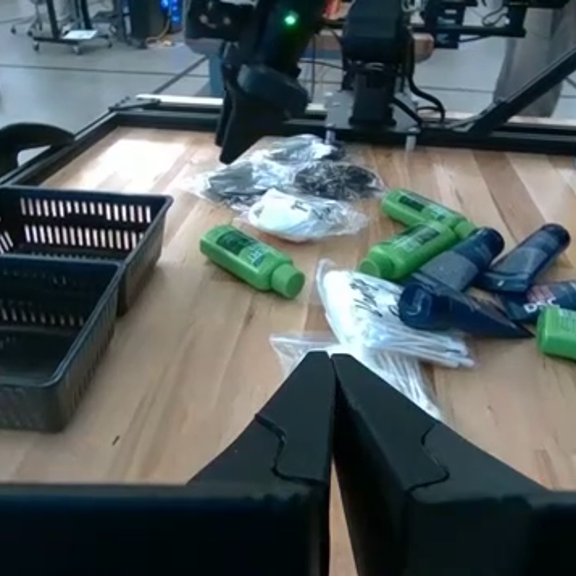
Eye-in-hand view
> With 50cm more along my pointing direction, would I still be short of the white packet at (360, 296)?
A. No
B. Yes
A.
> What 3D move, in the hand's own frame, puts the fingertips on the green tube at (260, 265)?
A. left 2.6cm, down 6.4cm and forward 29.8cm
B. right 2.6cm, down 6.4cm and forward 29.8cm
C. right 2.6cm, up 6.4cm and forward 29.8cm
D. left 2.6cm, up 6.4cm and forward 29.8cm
A.
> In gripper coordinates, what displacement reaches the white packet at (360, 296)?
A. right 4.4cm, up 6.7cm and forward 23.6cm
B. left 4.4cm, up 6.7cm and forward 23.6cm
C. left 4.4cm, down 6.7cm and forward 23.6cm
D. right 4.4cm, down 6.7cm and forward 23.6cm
D.
